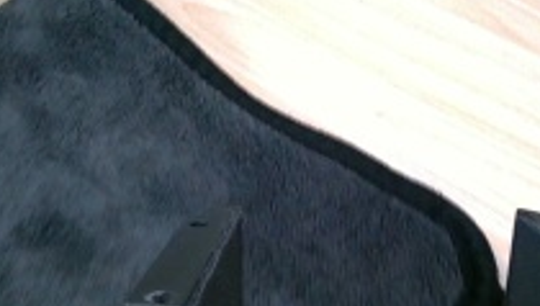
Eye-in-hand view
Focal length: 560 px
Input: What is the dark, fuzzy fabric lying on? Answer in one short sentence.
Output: It is lying on a light-coloured wooden or wood-look surface.
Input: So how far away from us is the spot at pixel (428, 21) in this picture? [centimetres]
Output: 22.2 cm
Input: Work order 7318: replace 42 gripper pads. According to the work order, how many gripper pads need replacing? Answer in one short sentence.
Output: The work order calls for 42 gripper pads to be replaced.
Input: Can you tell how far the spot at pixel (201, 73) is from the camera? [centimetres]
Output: 19.4 cm
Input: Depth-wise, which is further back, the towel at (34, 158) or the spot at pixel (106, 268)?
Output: The towel at (34, 158)
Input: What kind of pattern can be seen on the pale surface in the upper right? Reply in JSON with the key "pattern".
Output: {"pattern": "wood grain"}
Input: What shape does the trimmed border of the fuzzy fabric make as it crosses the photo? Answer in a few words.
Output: A wavy, curving line
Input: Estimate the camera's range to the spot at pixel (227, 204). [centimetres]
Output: 16.3 cm
